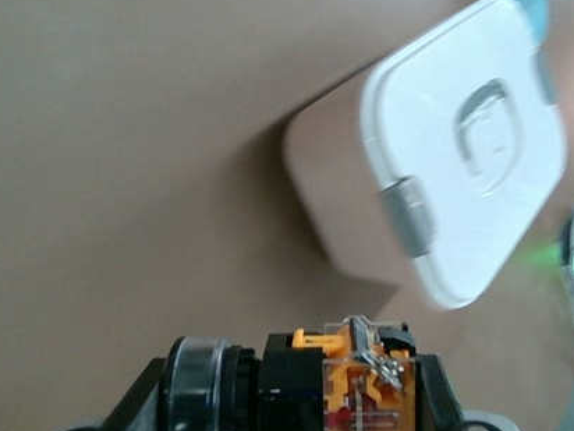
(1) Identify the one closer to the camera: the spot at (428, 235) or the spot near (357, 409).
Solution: The spot near (357, 409).
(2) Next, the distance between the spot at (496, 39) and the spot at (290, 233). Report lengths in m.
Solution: About 0.298 m.
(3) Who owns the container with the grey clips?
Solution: The photo can't show who owns it.
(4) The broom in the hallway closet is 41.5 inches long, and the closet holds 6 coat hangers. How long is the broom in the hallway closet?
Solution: The broom is 41.5 inches long.
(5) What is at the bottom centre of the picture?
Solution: It is a black and orange mechanical device with some clear plastic parts, probably part of the gripper.
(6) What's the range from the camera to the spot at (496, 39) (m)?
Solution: About 0.541 m.
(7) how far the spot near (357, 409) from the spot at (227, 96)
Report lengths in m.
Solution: About 0.424 m.
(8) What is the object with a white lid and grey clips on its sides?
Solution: A lidded container, like a lunch box
